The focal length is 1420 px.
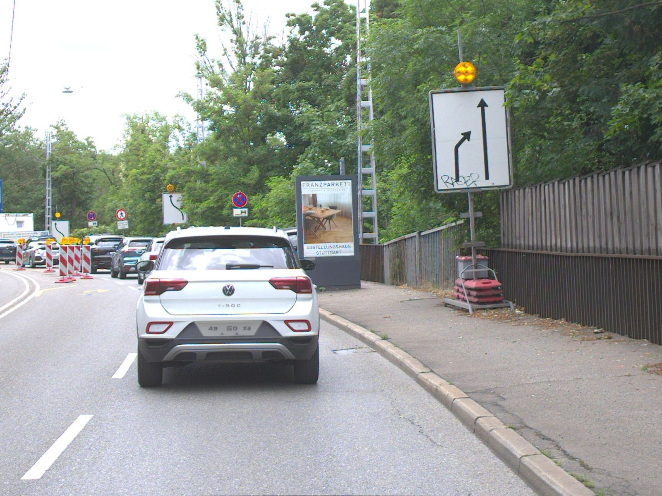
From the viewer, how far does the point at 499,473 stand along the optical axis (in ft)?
29.0

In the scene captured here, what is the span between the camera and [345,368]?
1566cm

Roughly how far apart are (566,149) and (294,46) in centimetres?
4485

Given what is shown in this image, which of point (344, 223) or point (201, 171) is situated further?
point (201, 171)

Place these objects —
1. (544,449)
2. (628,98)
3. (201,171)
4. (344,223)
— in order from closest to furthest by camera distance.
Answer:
(544,449) < (628,98) < (344,223) < (201,171)

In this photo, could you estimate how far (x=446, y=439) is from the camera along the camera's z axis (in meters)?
10.3

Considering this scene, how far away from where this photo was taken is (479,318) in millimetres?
20924

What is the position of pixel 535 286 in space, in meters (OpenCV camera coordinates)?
(3.07, 0.58, 21.38)

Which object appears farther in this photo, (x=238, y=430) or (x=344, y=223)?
(x=344, y=223)

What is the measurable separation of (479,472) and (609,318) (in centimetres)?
892

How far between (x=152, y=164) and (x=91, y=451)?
231 feet

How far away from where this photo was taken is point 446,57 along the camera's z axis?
74.0 ft

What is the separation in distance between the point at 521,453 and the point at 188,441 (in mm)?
2595

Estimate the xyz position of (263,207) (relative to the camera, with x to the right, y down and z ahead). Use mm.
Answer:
(-2967, -1785, 62654)

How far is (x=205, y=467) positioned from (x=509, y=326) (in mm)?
10613

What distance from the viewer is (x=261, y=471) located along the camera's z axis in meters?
8.90

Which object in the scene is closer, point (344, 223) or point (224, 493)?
point (224, 493)

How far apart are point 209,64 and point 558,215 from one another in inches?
1964

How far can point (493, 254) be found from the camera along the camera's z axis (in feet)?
80.0

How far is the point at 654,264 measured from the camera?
15.6m

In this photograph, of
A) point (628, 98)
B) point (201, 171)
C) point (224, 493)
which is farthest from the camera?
point (201, 171)

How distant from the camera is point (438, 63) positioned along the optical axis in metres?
23.3

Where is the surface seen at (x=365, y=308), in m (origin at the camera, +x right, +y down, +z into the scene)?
(0.60, 1.07, 24.95)
